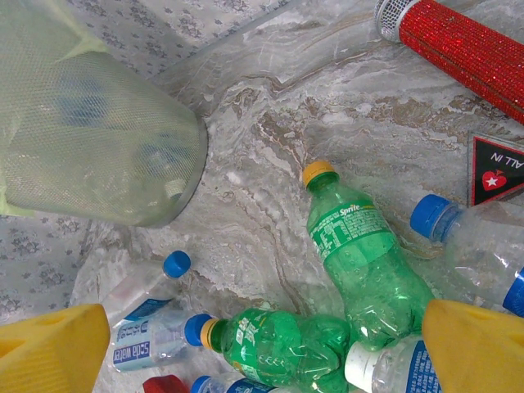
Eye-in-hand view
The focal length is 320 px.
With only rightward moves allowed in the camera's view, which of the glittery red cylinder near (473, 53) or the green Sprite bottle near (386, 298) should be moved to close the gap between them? the green Sprite bottle
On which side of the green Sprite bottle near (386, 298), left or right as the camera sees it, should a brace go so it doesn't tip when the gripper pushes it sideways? right
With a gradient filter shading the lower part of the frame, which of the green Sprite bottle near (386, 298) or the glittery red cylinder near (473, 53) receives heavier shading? the green Sprite bottle
